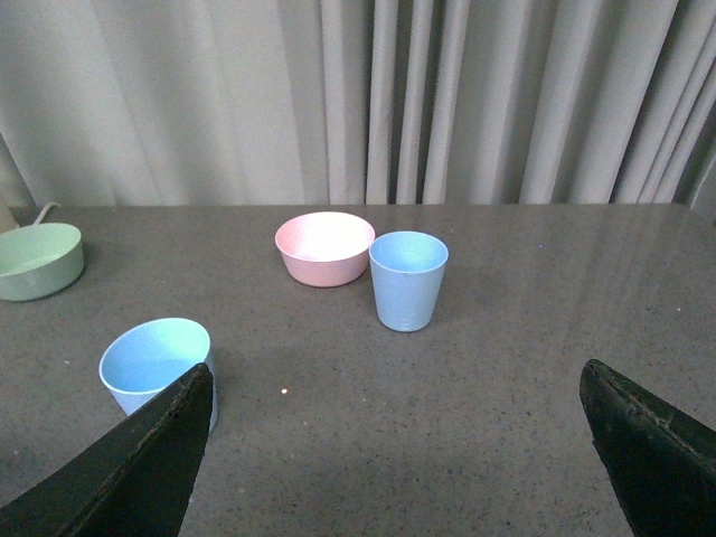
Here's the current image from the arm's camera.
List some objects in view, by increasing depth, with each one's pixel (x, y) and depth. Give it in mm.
light blue cup: [149, 357]; 354 mm
light blue cup: [407, 266]; 477 mm
light green bowl: [36, 261]; 571 mm
pink bowl: [324, 248]; 591 mm

